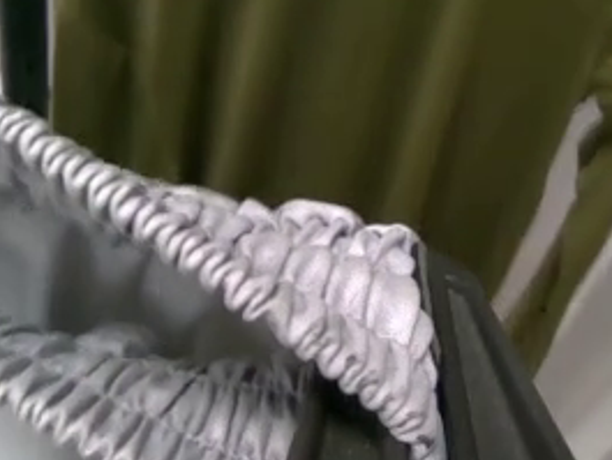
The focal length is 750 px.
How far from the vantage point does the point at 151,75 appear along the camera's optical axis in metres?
0.483

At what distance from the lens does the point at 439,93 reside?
19.94 inches

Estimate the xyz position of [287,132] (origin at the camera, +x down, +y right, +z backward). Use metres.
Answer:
(-0.066, -0.012, -0.521)

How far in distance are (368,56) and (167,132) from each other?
14.1 cm

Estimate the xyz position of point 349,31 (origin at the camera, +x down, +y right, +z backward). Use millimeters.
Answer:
(-123, 28, -474)

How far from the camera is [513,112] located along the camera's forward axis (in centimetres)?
54.2

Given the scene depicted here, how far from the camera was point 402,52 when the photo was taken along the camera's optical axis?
492 mm

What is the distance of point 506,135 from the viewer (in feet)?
1.820

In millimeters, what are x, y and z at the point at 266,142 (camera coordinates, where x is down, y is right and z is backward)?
(-60, -26, -522)

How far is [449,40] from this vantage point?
1.604 feet

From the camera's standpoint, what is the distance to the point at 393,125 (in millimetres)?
522

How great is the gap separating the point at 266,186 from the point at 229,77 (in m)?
0.091

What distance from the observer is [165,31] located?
46.7 cm

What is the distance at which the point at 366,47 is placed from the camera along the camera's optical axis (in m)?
0.483
